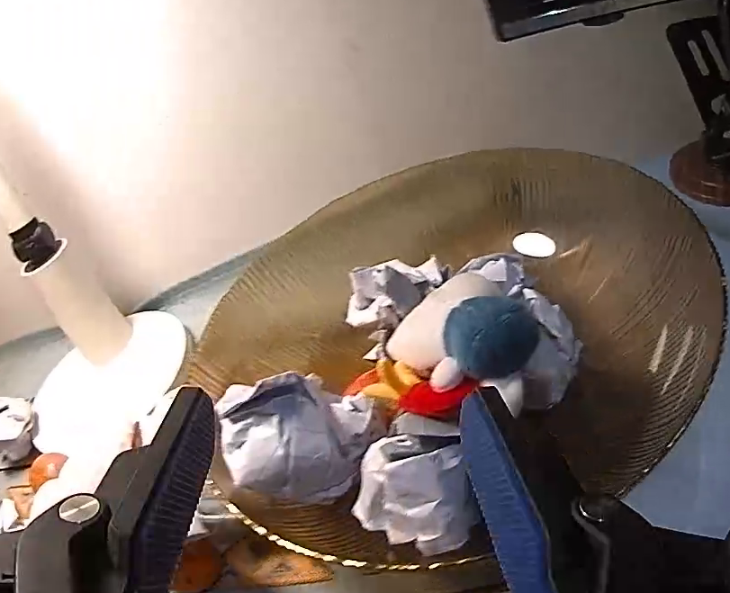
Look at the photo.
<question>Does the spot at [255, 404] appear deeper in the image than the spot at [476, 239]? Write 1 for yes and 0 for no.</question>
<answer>0</answer>
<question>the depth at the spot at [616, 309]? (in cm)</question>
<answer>28.3</answer>
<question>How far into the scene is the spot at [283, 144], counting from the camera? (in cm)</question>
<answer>40.2</answer>
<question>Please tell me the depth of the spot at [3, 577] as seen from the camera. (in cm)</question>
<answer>6.1</answer>
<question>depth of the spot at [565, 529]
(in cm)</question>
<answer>7.4</answer>
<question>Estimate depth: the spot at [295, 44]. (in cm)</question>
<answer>35.6</answer>
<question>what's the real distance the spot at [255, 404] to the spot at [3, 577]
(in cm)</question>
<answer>17.8</answer>
